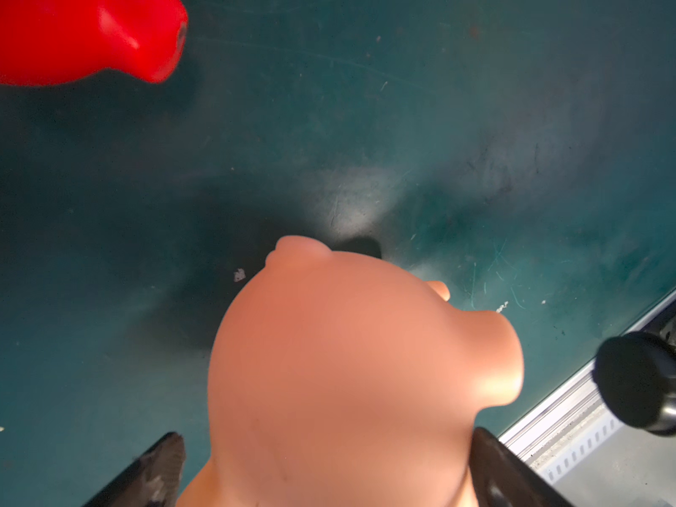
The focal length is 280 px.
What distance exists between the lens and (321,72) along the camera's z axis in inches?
5.14

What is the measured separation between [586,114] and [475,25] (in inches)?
3.91

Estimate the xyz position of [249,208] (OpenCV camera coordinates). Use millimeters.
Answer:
(-44, -20, 136)

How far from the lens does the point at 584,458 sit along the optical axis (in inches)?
12.97

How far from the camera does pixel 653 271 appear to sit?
0.876ft

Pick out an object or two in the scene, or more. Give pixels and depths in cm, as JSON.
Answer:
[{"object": "round black cap", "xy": [639, 380], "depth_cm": 11.6}]

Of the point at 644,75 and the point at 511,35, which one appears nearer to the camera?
the point at 511,35

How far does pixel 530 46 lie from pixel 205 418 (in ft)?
0.877

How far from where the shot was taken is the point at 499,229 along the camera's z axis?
193mm

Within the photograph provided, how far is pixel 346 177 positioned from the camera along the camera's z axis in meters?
0.148

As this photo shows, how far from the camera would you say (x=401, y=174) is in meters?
0.158

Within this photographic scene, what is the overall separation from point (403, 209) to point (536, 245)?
11.4 cm

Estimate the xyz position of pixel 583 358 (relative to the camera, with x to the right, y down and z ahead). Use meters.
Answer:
(0.230, 0.093, 0.276)

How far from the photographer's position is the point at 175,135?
118 mm

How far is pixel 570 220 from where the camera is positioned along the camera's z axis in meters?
0.213

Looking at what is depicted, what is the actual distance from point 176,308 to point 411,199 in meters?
0.137

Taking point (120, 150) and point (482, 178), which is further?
point (482, 178)

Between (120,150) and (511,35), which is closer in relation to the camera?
(120,150)
